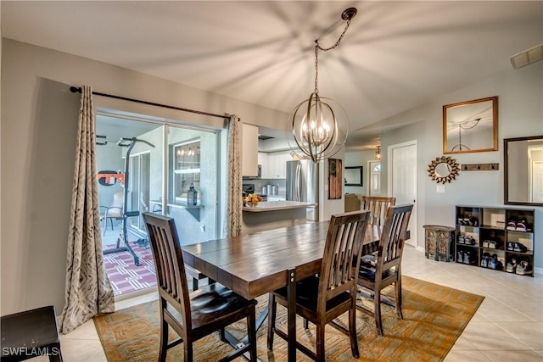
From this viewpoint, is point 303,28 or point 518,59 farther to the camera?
point 518,59

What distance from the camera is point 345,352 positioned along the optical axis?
1928 mm

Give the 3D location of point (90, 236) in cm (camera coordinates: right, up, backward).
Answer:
(-166, -51, -231)

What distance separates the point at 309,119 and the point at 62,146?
88.8 inches

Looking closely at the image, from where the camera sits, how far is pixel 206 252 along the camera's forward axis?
191 centimetres

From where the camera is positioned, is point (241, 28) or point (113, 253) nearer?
point (241, 28)

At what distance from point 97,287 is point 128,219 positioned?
166 centimetres

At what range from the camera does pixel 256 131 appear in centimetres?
386

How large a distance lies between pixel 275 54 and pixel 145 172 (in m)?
2.43

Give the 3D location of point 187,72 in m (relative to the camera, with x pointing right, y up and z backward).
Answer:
(-0.95, 1.23, -2.86)

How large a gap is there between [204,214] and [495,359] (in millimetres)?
3457

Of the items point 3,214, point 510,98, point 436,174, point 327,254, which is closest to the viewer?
point 327,254

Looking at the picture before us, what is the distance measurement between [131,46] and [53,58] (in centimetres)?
66

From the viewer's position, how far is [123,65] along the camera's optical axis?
2566mm

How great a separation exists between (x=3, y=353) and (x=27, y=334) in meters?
0.13

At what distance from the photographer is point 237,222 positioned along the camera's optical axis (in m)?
3.40

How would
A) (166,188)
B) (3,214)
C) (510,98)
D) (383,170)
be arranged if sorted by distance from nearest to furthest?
(3,214) → (166,188) → (510,98) → (383,170)

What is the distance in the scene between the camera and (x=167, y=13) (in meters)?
2.01

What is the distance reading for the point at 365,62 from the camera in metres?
3.10

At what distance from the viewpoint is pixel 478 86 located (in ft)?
13.3

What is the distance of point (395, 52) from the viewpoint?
2.93 m

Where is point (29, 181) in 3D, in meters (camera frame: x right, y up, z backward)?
(-2.04, -0.01, -2.13)

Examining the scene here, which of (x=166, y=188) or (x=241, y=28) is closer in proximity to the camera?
(x=241, y=28)
